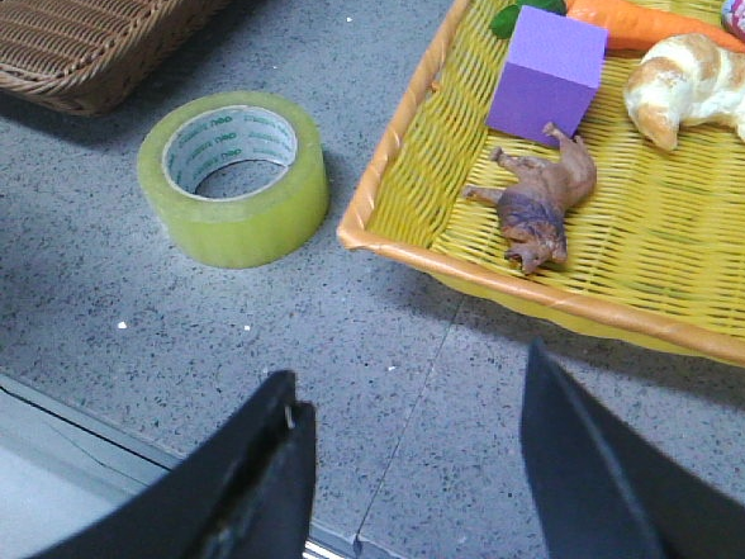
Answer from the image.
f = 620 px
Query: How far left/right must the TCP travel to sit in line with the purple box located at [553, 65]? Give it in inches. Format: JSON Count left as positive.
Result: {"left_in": -3.5}
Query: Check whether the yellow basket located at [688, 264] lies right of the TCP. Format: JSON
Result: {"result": true}
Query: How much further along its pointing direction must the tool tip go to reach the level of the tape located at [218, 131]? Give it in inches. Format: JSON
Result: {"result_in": 12.4}
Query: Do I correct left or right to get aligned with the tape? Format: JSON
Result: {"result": "left"}
